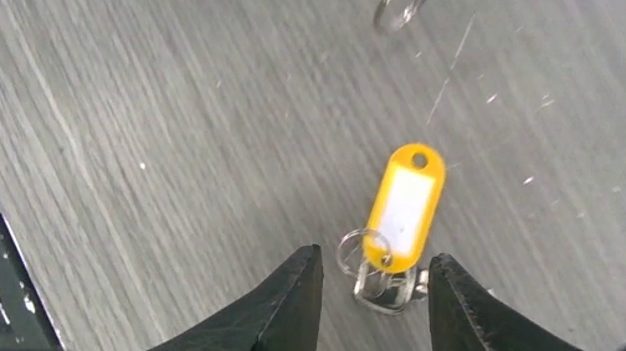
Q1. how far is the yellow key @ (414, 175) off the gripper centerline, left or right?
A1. Maybe 0.014 m to the right.

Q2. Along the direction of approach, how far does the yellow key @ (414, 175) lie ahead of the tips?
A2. Approximately 0.046 m.

